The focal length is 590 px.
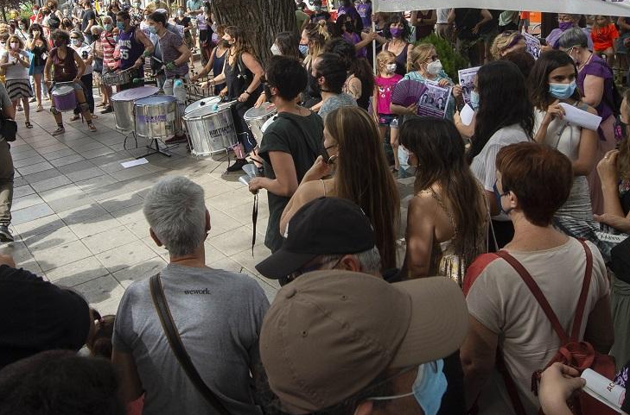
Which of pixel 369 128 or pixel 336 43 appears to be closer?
pixel 369 128

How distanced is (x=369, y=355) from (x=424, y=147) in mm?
1837

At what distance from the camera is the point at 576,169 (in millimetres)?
3517

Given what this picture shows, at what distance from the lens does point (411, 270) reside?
276 cm

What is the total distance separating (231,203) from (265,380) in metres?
5.49

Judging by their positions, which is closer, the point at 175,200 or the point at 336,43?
the point at 175,200

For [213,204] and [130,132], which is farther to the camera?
[130,132]

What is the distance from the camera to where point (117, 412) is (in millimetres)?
1176

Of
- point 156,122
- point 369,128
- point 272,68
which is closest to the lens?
point 369,128

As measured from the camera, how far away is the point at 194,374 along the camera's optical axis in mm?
2010

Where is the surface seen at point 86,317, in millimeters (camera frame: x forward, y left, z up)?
(1936, 740, -351)

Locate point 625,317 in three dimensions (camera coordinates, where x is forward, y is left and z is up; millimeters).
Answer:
(2778, -1398, -487)

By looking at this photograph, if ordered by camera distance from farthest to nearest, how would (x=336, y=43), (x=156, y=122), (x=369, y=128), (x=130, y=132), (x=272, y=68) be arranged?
(x=130, y=132) → (x=156, y=122) → (x=336, y=43) → (x=272, y=68) → (x=369, y=128)

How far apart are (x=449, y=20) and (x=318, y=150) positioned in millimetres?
8715

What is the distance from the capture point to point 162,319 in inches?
78.4

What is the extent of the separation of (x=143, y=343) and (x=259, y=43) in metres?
7.53

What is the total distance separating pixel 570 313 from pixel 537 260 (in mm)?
214

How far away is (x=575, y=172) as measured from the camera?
11.3ft

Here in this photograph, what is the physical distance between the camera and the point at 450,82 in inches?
226

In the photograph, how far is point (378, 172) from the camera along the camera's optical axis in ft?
9.69

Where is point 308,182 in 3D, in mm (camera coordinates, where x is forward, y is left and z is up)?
(3136, 35, 138)

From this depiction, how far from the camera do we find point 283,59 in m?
3.81

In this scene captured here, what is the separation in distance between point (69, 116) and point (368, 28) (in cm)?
676
